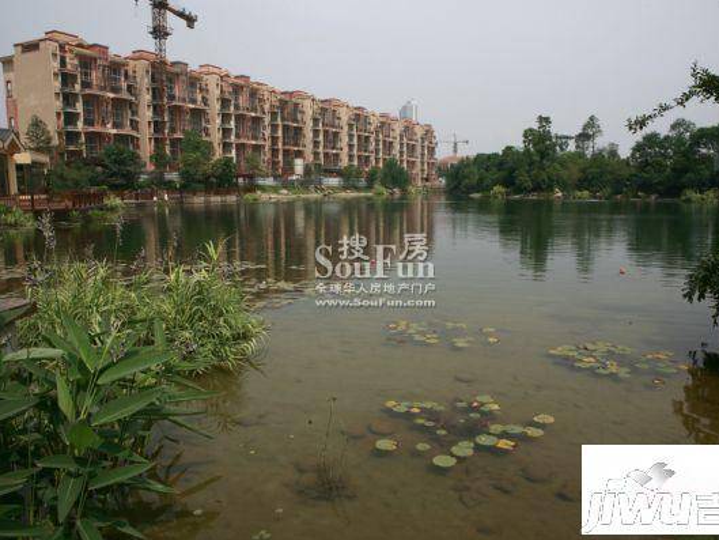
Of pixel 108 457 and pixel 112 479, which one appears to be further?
pixel 108 457

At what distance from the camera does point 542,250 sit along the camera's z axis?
18.2 metres

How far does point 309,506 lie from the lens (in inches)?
160

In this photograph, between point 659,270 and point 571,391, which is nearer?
point 571,391

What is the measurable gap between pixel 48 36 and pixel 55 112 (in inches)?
278

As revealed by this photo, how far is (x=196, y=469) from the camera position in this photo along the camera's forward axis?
456cm

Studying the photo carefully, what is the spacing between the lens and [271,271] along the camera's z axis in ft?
45.3

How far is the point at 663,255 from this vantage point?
17186mm

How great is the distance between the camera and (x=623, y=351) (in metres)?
7.43

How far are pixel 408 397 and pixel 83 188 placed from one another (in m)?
41.1

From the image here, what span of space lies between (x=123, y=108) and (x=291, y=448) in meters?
63.2

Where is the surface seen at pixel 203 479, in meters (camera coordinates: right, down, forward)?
(-1.17, 1.57, 4.43)

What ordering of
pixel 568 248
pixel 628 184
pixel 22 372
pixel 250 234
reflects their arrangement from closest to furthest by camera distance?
1. pixel 22 372
2. pixel 568 248
3. pixel 250 234
4. pixel 628 184

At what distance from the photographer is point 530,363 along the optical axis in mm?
6977

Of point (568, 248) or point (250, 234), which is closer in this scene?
point (568, 248)

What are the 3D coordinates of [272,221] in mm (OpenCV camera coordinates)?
(-4598, -2589, 31216)

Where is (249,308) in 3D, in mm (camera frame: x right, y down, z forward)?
(-1772, 614, 9511)

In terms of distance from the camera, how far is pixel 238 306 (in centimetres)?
757

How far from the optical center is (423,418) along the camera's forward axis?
17.8 ft

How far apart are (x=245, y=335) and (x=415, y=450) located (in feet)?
11.2

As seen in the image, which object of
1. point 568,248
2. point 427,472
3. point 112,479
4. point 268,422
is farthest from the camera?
point 568,248

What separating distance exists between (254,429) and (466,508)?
2.12 m

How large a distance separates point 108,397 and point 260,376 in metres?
3.06
